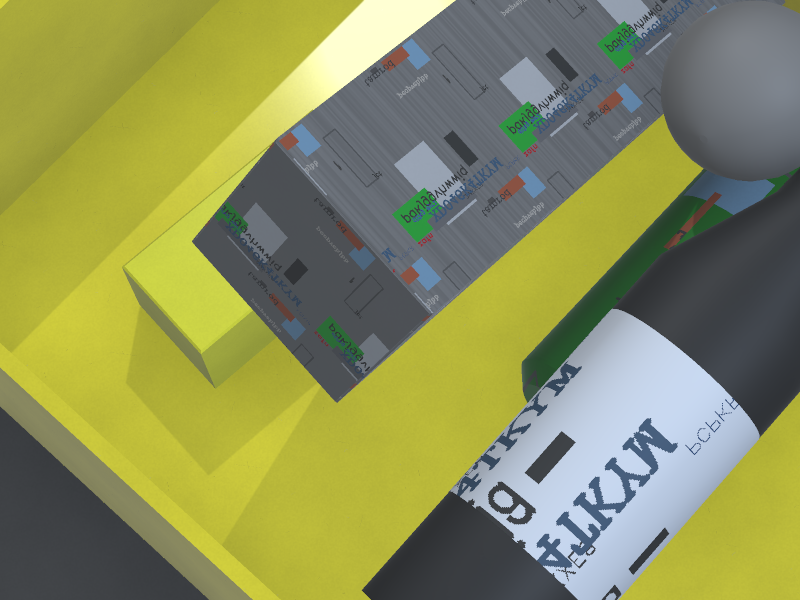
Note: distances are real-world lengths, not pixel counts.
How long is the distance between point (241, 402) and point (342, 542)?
62 mm

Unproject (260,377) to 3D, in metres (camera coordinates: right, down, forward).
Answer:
(-0.049, 0.027, 0.875)

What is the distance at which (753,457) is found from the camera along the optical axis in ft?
2.806

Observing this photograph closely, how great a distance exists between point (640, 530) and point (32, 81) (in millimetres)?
268

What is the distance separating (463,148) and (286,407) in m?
0.152

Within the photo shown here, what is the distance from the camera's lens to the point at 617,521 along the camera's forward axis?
2.400 ft

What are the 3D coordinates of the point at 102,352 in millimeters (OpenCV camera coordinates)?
(-105, 19, 881)

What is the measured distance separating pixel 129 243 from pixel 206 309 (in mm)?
67

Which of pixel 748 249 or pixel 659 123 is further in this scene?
pixel 659 123

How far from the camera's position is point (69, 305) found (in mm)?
888

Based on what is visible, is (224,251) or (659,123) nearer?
(224,251)

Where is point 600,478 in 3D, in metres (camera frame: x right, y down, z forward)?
(0.059, 0.052, 0.730)

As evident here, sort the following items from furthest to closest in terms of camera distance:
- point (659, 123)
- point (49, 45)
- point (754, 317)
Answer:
point (659, 123), point (49, 45), point (754, 317)

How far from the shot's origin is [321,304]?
2.500ft

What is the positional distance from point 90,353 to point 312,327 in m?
0.138

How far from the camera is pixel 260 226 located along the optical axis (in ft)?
2.493

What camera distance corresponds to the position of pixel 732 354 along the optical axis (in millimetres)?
737

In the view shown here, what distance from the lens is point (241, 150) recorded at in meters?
0.904

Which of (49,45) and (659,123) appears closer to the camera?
(49,45)

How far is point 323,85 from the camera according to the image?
0.911 m

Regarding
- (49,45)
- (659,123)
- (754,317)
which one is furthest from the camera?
(659,123)

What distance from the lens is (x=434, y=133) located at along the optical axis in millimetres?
757

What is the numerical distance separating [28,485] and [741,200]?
0.873ft
